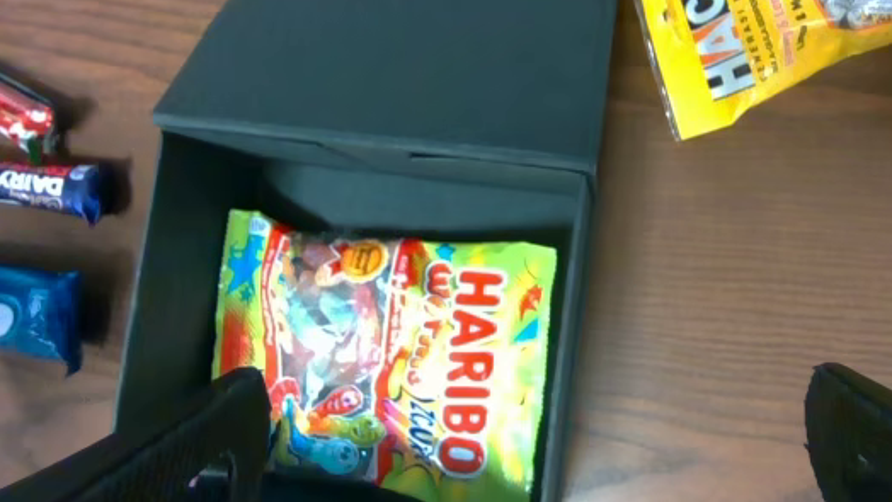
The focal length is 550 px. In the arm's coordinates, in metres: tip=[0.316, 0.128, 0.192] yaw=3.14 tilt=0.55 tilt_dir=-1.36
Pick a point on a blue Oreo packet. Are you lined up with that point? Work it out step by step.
Blue Oreo packet: pixel (33, 295)
Where the gripper would land: (571, 330)
Offset right in the picture ≈ -0.304 m
Offset up in the picture ≈ 0.008 m
Picture right, in the arm's axes = (cos(yaw), sin(yaw)) = (cos(3.14), sin(3.14)) = (-1.000, 0.002)
Picture up, in the arm's axes = (-sin(yaw), cos(yaw)) = (-0.002, -1.000)
Move = offset right × picture right + offset up × picture up = -0.304 × (-1.000, 0.002) + 0.008 × (-0.002, -1.000) = (0.304, -0.009) m
New position = tip + move = (0.316, 0.128) + (0.304, -0.009) = (0.620, 0.119) m
Length of the move = √(0.304² + (-0.009)²) = 0.304 m
Lined up (within 0.02 m)? 0.304 ≥ 0.02, so no
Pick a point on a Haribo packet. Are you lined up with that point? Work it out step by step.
Haribo packet: pixel (388, 330)
Where the gripper would land: (571, 330)
Offset right in the picture ≈ -0.098 m
Offset up in the picture ≈ -0.009 m
Picture right, in the arm's axes = (cos(yaw), sin(yaw)) = (cos(3.14), sin(3.14)) = (-1.000, 0.002)
Picture up, in the arm's axes = (-sin(yaw), cos(yaw)) = (-0.002, -1.000)
Move = offset right × picture right + offset up × picture up = -0.098 × (-1.000, 0.002) + (-0.009) × (-0.002, -1.000) = (0.098, 0.009) m
New position = tip + move = (0.316, 0.128) + (0.098, 0.009) = (0.414, 0.137) m
Length of the move = √(0.098² + 0.009²) = 0.098 m
Lined up (within 0.02 m)? 0.098 ≥ 0.02, so no
